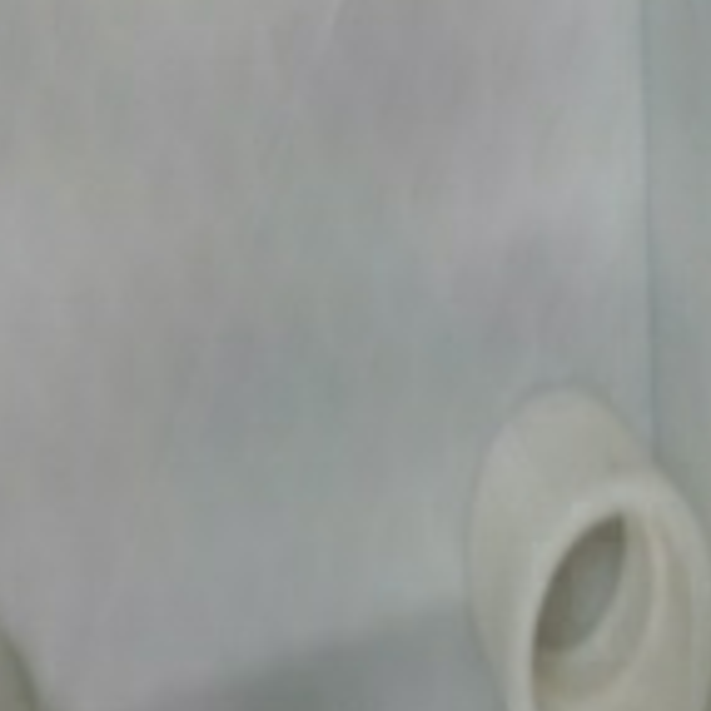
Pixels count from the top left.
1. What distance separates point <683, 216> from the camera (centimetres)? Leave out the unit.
14
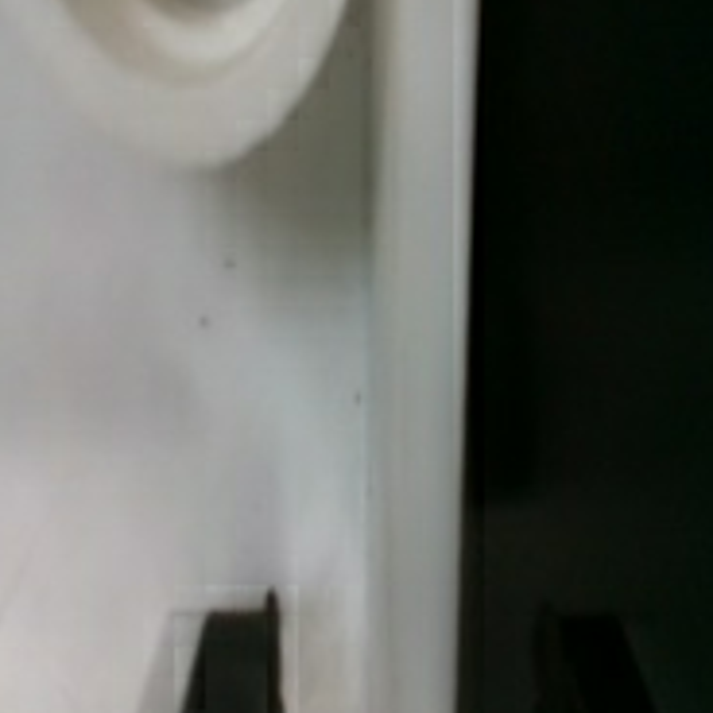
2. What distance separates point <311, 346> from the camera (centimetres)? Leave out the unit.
9
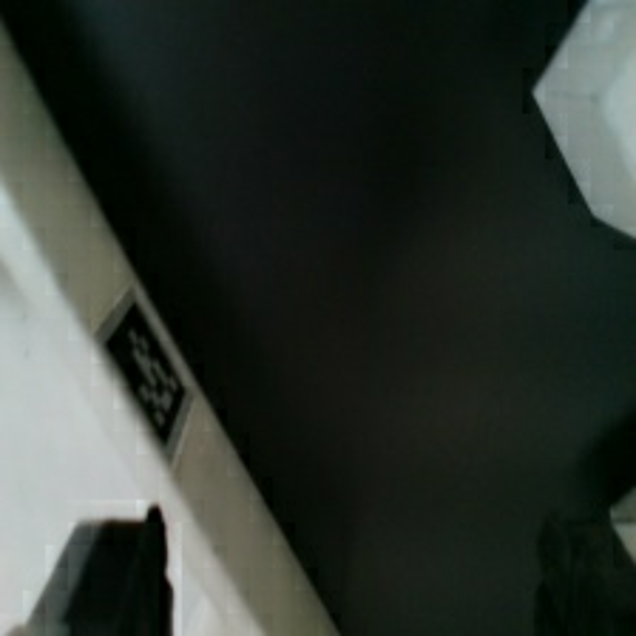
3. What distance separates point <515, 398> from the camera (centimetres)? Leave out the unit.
14
